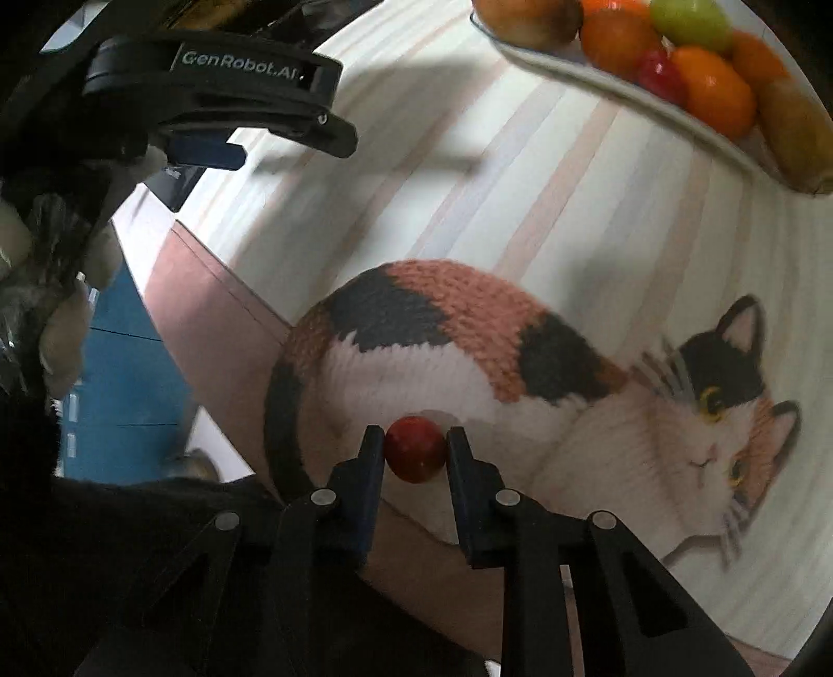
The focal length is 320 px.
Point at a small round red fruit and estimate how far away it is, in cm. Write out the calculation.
Pixel: (416, 450)
Edges: (415, 415), (415, 484)
Size in pixels = 484 - 415 = 69 px
Real size: about 2.8 cm
Distance = focal length * real size / size in pixels = 320 * 2.8 / 69 = 13.0 cm
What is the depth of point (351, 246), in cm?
17.4
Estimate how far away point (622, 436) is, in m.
0.118
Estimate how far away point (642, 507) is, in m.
0.109
